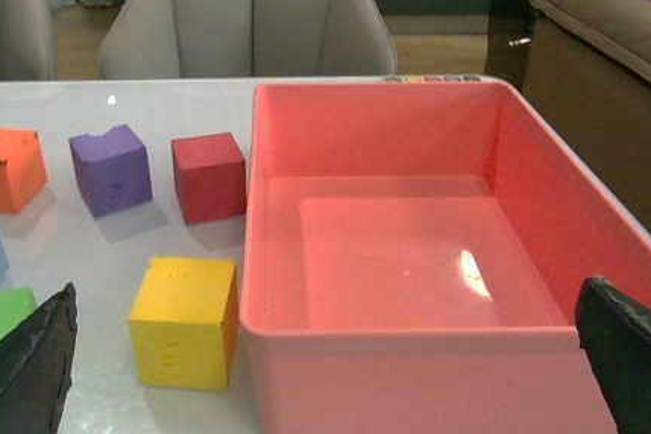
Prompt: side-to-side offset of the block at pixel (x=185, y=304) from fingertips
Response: left 5.1 centimeters

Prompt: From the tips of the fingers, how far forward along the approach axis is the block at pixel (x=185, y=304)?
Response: about 21.4 centimeters

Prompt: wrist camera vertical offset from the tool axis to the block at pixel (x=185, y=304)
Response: down 20.2 centimeters

